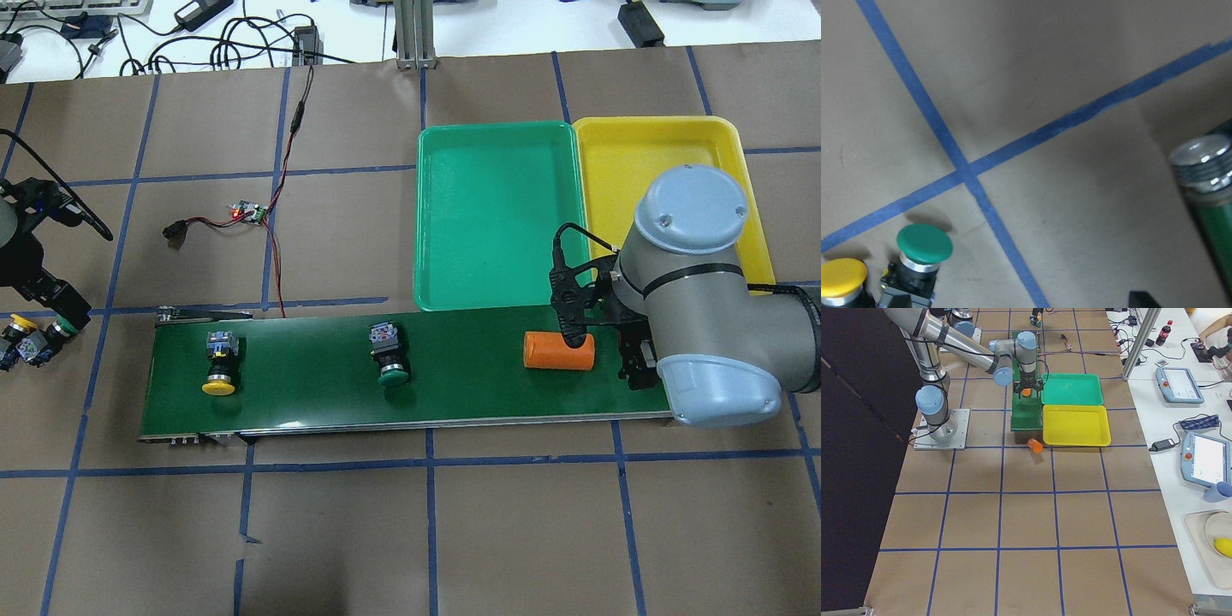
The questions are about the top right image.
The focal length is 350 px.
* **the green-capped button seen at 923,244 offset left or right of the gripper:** left: 5.6 cm
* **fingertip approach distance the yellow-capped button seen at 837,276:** 8.1 cm
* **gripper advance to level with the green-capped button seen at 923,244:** 7.5 cm
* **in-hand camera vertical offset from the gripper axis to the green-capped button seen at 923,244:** up: 0.3 cm
